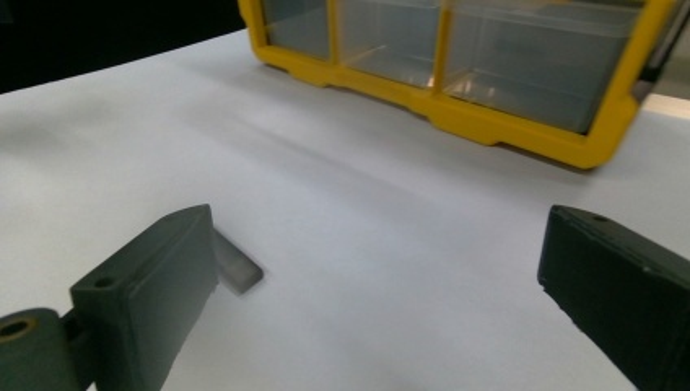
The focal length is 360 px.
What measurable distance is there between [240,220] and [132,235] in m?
0.066

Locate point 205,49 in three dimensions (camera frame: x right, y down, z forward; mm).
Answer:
(-204, -214, 519)

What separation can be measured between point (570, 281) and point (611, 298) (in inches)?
0.43

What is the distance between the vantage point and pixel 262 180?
0.846 ft

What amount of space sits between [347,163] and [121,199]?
0.163 meters

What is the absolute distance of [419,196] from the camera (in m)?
0.236

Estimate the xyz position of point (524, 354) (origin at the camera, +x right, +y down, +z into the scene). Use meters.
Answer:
(0.078, 0.069, 0.151)

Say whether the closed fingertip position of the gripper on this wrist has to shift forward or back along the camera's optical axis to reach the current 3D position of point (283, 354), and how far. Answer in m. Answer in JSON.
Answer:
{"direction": "forward", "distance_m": 0.045}

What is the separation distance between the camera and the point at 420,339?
159mm

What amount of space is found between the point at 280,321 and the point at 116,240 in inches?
4.86

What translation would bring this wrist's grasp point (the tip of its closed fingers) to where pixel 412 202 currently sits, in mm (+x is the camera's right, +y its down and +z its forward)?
(36, -1, 119)

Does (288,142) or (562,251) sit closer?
(562,251)

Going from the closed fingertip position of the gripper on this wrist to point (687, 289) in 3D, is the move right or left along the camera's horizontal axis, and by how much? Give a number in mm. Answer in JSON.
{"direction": "right", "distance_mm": 49}

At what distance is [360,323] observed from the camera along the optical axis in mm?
166

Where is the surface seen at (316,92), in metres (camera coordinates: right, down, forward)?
(-0.029, -0.109, 0.375)

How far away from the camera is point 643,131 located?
28.4cm

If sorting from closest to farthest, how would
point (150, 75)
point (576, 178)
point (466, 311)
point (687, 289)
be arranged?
point (687, 289) → point (466, 311) → point (576, 178) → point (150, 75)

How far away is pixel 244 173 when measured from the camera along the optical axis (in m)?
0.266

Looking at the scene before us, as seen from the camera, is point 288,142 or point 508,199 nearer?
point 508,199

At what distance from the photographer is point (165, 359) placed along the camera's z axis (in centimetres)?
7.0

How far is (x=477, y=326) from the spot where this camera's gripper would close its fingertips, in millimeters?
90

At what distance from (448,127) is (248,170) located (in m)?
0.166

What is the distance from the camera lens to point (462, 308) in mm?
170

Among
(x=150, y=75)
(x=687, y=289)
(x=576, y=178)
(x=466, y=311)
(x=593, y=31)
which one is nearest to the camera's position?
(x=687, y=289)

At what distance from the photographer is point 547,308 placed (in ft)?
0.548

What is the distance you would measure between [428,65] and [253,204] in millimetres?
185

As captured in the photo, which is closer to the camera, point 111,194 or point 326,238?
point 326,238
